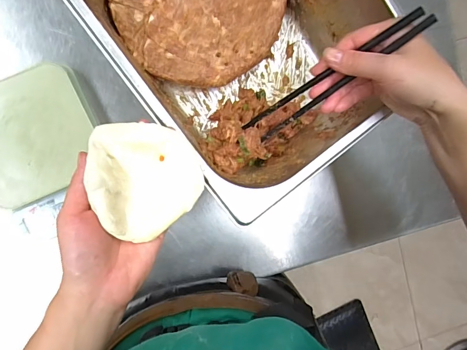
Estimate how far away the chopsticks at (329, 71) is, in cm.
33.8
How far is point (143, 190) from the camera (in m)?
0.296
